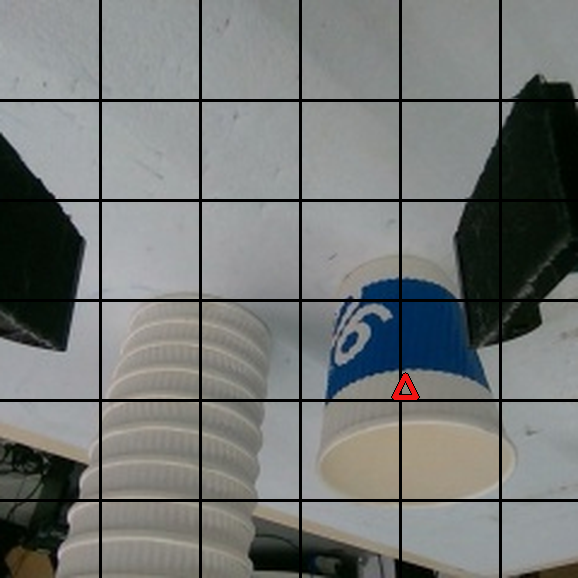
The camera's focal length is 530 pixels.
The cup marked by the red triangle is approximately sixty-three millimetres in width.
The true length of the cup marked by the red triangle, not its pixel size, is one hundred ten millimetres.
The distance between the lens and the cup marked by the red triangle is one hundred ninety-one millimetres.
